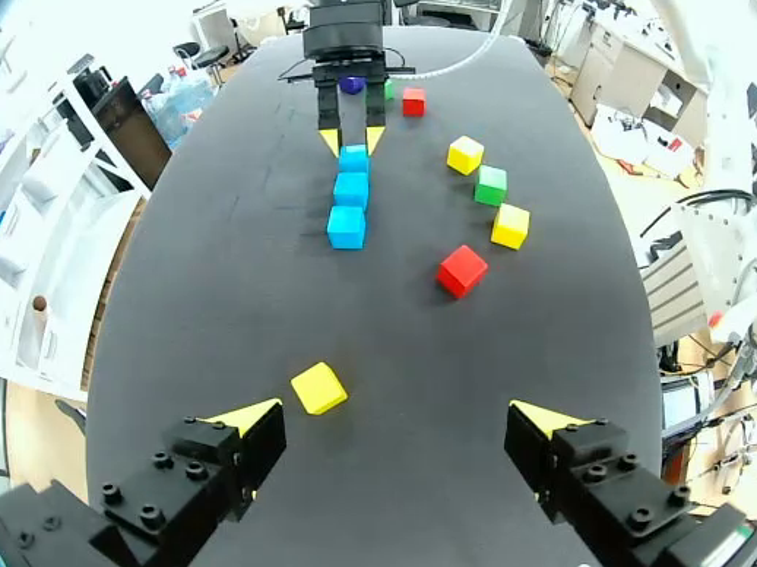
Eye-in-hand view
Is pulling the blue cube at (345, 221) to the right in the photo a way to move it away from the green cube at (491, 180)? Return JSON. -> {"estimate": "no"}
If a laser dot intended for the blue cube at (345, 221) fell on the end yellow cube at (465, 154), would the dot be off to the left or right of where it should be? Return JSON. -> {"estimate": "right"}
